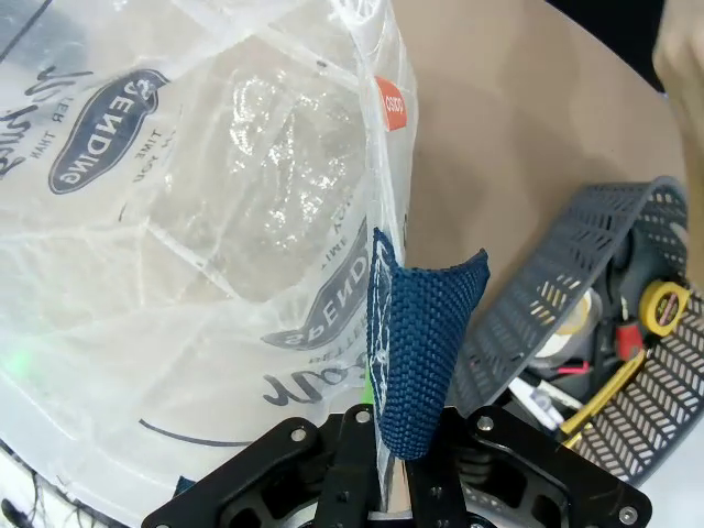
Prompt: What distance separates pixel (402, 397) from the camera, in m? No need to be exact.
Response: 0.08

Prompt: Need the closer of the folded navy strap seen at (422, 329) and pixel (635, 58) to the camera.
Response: folded navy strap seen at (422, 329)

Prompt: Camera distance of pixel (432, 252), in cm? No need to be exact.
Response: 37

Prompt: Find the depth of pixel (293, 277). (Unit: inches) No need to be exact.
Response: 13

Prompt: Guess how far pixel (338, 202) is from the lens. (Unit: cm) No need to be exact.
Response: 31

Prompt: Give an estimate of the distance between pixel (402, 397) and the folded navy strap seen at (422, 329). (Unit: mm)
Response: 16

